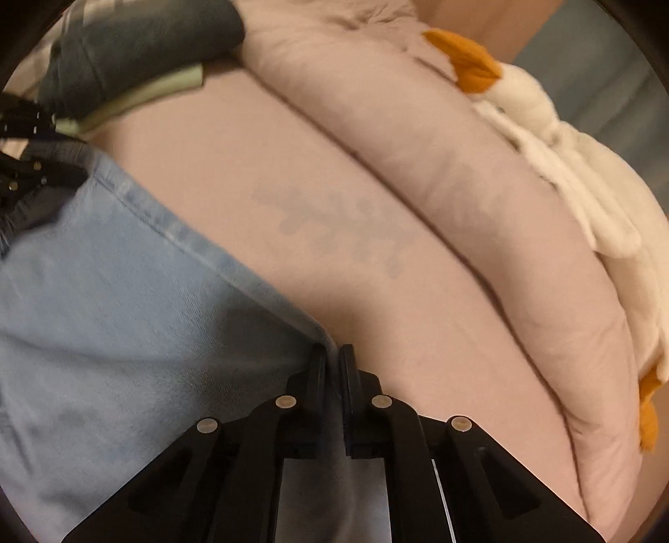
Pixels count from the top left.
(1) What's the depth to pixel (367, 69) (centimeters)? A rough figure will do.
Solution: 16 centimeters
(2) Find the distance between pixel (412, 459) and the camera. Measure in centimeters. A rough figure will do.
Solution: 5 centimeters
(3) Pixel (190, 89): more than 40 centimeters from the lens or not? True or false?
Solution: false
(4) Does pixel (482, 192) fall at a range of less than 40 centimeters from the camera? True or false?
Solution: true
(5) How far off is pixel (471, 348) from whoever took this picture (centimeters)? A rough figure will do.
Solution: 15 centimeters
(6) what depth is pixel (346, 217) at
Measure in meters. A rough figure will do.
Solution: 0.16 meters
